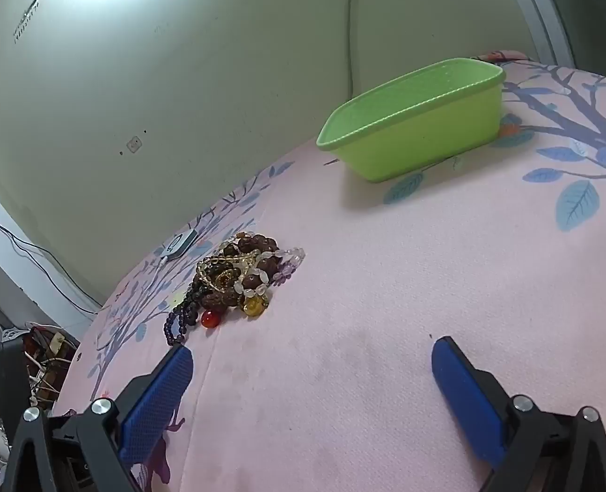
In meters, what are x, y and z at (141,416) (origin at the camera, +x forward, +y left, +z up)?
(0.067, 0.050, -0.051)

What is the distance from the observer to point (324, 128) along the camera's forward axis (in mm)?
272

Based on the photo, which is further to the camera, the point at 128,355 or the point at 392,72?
the point at 392,72

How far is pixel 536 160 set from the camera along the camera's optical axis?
5.56 inches

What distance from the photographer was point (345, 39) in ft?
1.179

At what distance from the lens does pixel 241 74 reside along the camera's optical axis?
400mm

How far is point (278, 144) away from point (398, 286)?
0.396m

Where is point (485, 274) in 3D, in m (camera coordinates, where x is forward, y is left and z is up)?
(0.118, -0.088, -0.012)

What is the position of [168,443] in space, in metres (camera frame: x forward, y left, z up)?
(0.154, 0.099, -0.140)

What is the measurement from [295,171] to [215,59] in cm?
23.8

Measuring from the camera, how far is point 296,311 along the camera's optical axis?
0.182 m

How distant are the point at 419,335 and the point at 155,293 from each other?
40.3 centimetres

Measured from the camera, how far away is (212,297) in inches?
9.05

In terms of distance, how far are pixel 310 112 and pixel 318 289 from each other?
0.356 meters

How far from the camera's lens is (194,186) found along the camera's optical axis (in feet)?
1.733

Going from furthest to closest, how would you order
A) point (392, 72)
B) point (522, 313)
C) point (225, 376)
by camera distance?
point (392, 72), point (225, 376), point (522, 313)

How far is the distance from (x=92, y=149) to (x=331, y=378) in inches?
24.89

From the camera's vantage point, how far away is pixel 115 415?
0.201 feet

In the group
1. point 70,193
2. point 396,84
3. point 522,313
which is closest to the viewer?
point 522,313

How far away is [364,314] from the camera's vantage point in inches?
5.80

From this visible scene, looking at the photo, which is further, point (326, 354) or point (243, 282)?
point (243, 282)

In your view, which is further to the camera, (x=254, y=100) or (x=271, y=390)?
(x=254, y=100)

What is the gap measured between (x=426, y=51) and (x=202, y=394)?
20.86 inches
